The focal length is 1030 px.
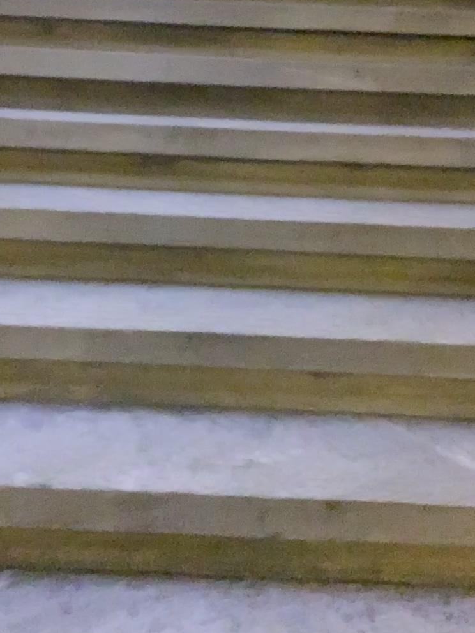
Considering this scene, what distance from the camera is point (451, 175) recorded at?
7.96 ft

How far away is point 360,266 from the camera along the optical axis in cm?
213

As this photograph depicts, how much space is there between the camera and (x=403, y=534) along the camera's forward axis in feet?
5.19

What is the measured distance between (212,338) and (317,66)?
1170mm

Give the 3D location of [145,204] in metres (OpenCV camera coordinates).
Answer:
(-0.18, -0.22, 2.03)

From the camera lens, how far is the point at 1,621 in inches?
55.2

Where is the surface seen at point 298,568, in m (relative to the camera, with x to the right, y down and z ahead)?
(0.09, 0.38, 1.57)

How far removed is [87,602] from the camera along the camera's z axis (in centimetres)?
147

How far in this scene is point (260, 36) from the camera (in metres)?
2.84

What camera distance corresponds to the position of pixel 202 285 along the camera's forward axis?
2018mm

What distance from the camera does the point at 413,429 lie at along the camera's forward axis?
1.76 m

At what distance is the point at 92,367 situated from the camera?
1.78 meters

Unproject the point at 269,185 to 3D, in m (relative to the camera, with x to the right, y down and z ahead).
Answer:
(0.07, -0.30, 2.34)
